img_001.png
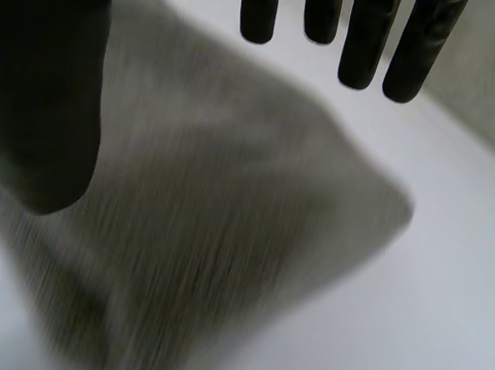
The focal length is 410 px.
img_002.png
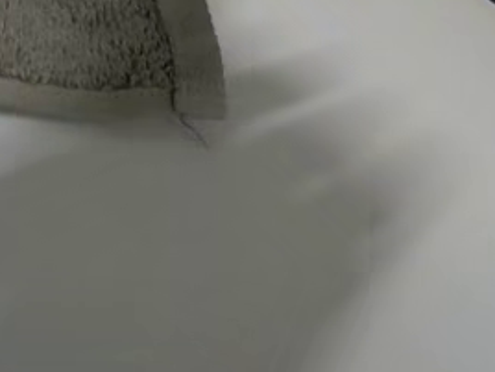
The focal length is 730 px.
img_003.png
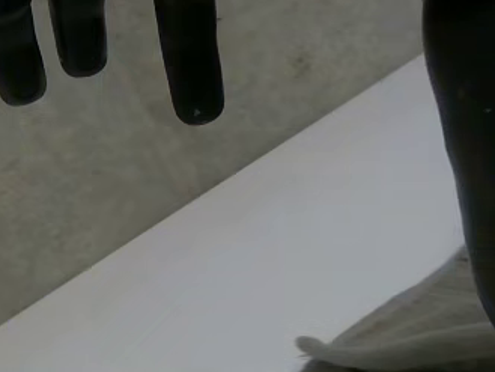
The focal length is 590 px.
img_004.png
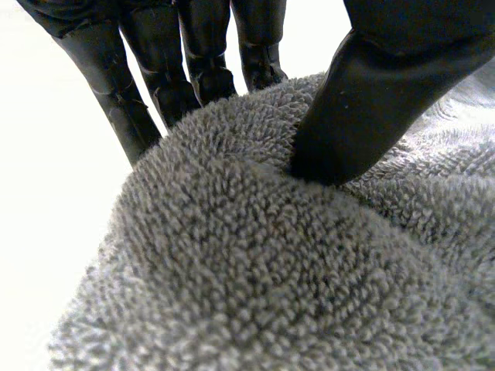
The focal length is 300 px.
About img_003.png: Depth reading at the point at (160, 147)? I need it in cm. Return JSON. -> {"answer_cm": 69.4}
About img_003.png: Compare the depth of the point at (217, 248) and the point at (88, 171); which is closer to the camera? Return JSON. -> {"answer": "point at (217, 248)"}
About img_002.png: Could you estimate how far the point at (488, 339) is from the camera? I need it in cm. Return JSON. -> {"answer_cm": 21.1}
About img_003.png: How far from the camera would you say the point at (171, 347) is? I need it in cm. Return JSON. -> {"answer_cm": 40.0}
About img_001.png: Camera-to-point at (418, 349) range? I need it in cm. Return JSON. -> {"answer_cm": 25.7}
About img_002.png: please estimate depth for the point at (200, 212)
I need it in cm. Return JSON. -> {"answer_cm": 19.8}
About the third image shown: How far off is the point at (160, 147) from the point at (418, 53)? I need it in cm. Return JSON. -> {"answer_cm": 39.0}
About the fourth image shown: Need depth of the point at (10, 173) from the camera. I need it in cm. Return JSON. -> {"answer_cm": 44.6}
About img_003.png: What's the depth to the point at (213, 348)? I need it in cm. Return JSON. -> {"answer_cm": 37.3}
